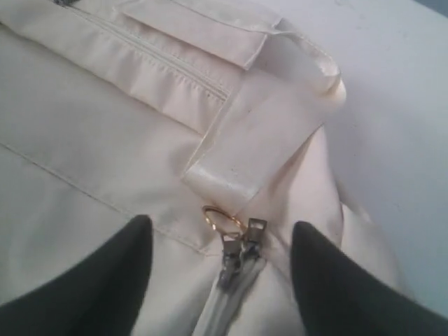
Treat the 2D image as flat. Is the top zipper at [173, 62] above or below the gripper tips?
Above.
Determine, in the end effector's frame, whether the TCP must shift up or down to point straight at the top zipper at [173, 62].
Up.
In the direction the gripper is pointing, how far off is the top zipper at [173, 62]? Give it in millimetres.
Approximately 165mm.
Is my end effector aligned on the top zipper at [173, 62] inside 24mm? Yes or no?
no
